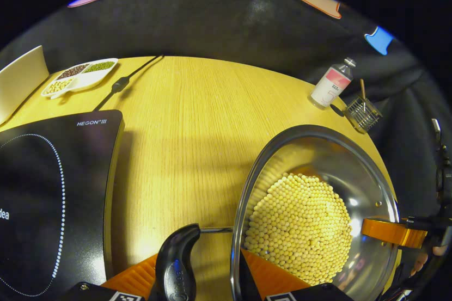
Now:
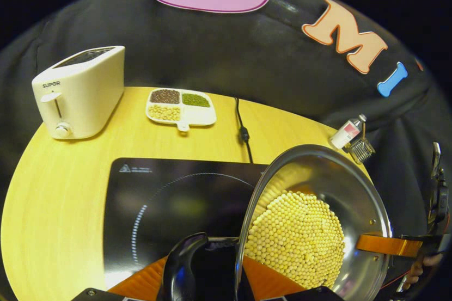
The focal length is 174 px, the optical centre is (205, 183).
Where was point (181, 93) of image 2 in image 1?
[90, 64]
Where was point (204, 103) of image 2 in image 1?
[106, 66]
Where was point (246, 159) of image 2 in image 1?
[108, 113]
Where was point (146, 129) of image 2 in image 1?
[39, 106]
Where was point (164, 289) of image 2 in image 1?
on the gripper
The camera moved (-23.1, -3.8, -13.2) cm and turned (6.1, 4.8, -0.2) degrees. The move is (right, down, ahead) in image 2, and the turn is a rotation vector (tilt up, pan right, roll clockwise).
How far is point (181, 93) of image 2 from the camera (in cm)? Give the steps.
Match in image 1: (90, 64)
Lens distortion: too large to triangulate
Depth by eye ≈ 38.6 cm
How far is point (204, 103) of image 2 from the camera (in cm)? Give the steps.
Match in image 1: (106, 66)
Lens distortion: too large to triangulate
Depth by eye ≈ 38.5 cm
